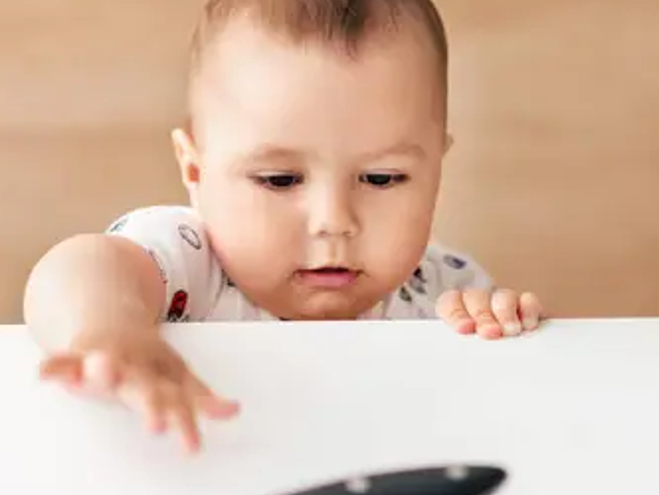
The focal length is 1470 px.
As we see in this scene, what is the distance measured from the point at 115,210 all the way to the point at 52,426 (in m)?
1.20

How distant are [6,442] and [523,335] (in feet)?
0.78

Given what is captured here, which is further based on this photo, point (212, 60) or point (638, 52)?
point (638, 52)

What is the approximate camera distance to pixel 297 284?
3.24 feet

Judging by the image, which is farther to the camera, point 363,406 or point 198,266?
point 198,266

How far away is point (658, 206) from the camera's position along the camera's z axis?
177 centimetres

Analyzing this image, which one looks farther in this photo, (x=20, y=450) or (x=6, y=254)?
(x=6, y=254)

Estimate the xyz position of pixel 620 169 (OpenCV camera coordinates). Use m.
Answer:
(0.34, -0.09, 1.75)

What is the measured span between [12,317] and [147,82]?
34cm

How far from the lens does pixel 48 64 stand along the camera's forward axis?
5.56 ft

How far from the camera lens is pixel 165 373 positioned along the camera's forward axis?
58 centimetres

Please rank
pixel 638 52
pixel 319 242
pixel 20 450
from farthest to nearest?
1. pixel 638 52
2. pixel 319 242
3. pixel 20 450

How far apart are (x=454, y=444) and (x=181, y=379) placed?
0.11 meters

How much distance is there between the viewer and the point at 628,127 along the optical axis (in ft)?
5.68

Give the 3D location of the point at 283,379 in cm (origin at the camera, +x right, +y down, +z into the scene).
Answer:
(-2, 5, 58)

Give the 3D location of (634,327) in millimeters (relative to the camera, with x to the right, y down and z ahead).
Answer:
(135, 36, 654)

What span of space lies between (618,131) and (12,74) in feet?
2.33

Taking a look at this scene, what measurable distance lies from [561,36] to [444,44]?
26.5 inches

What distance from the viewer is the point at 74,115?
1.71m

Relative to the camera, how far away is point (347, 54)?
37.5 inches

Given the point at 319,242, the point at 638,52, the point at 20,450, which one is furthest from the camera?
the point at 638,52

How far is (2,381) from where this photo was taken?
1.89ft

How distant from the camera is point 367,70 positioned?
956 millimetres
